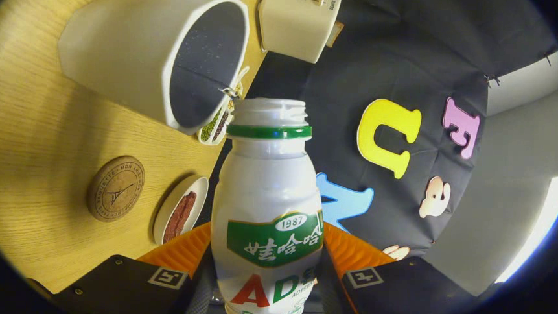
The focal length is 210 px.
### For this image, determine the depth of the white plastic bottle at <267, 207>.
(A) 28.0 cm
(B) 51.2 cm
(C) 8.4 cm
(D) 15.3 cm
(C) 8.4 cm

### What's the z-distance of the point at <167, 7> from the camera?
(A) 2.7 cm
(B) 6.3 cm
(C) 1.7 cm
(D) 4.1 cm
(B) 6.3 cm

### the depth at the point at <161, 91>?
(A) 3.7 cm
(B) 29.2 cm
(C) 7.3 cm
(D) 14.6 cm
(C) 7.3 cm

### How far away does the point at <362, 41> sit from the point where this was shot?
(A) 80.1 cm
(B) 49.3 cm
(A) 80.1 cm

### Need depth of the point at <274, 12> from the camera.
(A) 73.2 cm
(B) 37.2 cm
(B) 37.2 cm

